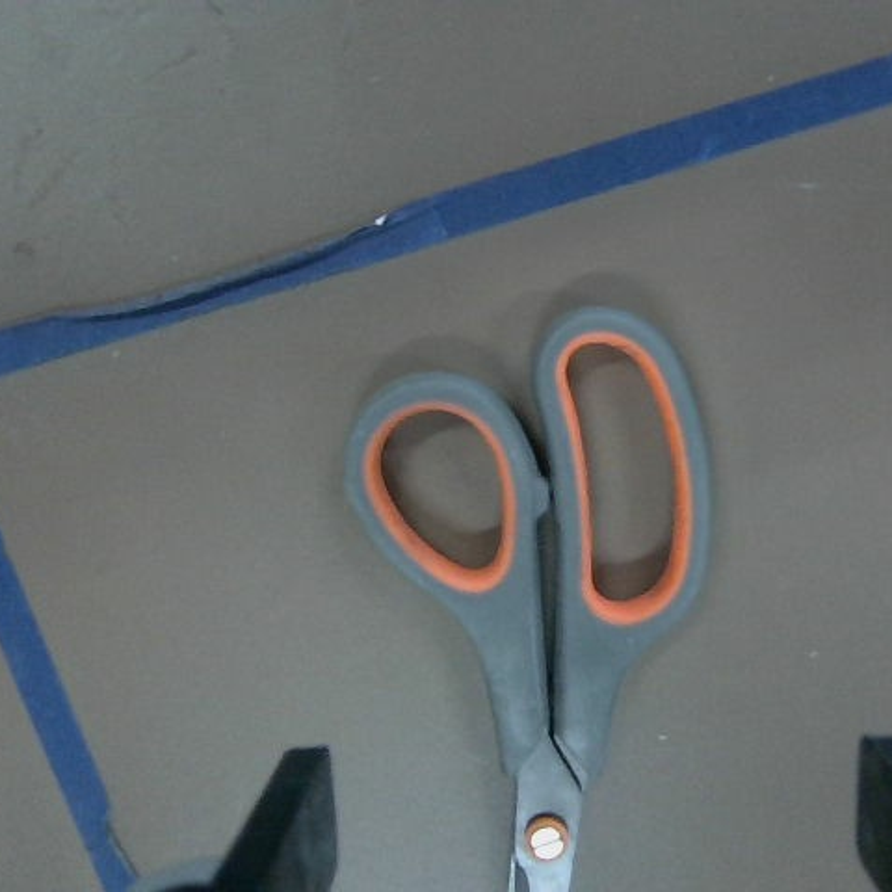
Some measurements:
### Give the straight-line distance between the scissors and the tool tip.
That's about 0.038 m.

